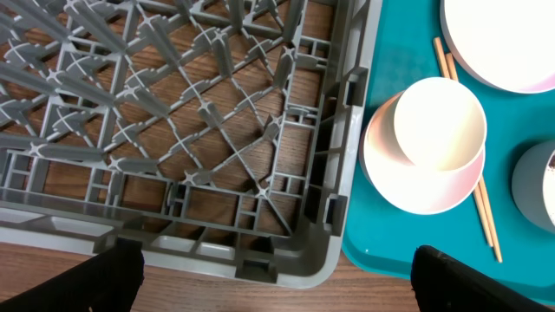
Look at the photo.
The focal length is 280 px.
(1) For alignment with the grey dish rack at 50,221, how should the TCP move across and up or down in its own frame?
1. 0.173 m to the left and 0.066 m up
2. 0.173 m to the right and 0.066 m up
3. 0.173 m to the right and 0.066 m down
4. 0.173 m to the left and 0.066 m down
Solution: 4
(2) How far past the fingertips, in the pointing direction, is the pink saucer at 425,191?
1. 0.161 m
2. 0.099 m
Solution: 1
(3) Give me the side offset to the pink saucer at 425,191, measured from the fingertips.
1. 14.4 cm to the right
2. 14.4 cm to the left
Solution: 1
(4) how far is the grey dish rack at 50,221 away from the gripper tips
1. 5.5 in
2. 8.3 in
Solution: 2
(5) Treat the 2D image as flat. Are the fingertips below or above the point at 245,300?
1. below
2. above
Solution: 2
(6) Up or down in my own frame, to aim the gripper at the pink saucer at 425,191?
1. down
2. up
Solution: 1
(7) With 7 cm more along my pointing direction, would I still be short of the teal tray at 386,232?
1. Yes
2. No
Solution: 1
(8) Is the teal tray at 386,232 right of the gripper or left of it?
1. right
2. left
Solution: 1
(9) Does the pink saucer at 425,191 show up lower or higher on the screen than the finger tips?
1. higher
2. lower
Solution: 1
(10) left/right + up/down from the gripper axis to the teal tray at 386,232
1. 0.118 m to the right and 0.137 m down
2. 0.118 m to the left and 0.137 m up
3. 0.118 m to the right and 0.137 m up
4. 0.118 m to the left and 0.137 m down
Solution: 1
